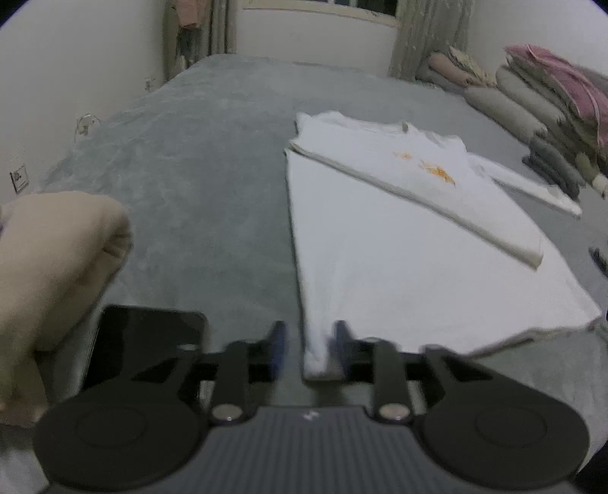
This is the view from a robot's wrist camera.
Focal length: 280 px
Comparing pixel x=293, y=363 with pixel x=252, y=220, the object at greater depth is pixel x=252, y=220.
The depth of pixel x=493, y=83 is 62.1 inches.
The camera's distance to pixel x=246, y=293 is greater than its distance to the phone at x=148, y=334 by 1.9 inches.
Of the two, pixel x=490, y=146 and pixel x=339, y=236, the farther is pixel x=490, y=146.
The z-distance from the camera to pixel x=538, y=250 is 10.4 inches.
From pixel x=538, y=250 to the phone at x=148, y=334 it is 15.6 inches.
